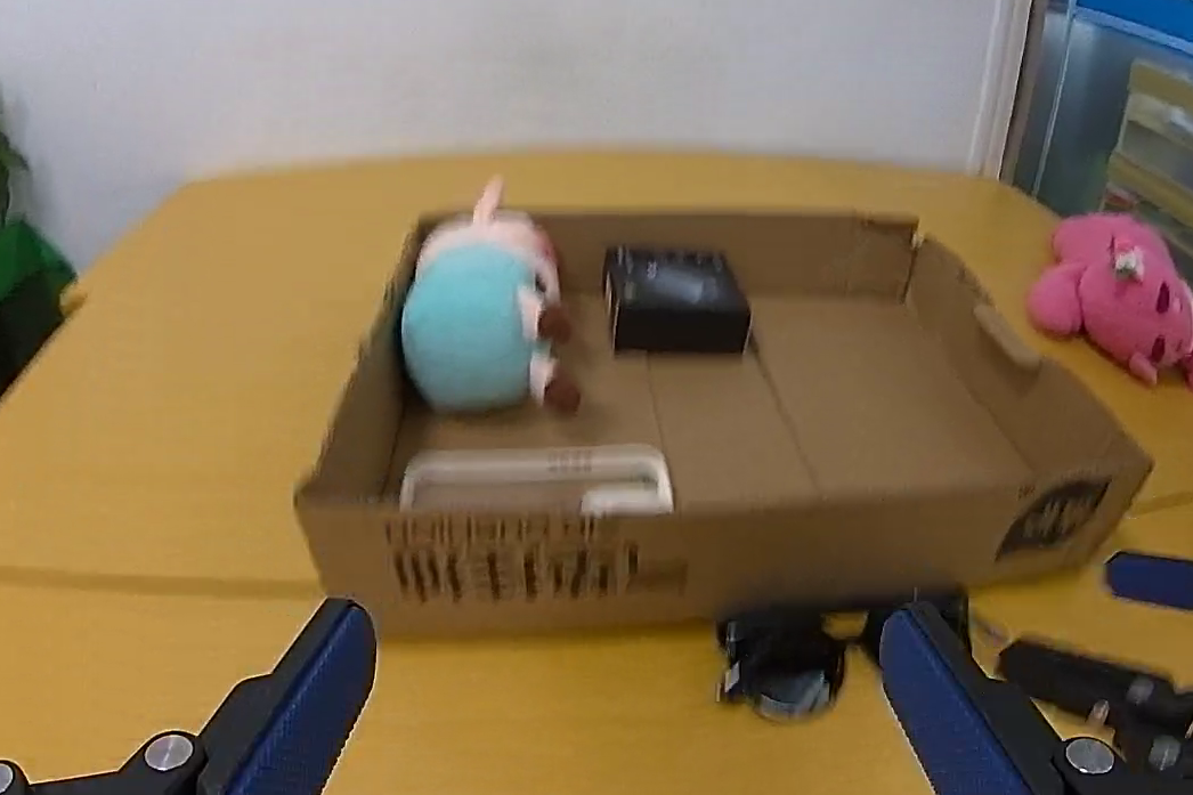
How wide does the black charger box near <666, 301> measure?
Somewhere near 10.4 centimeters.
camera to the black charger box near <666, 301> distance pls
Maybe 49.6 centimeters.
Farther one, the pink plush bear near <1116, 286> or the shallow cardboard box near <887, 440>?
The pink plush bear is the more distant one.
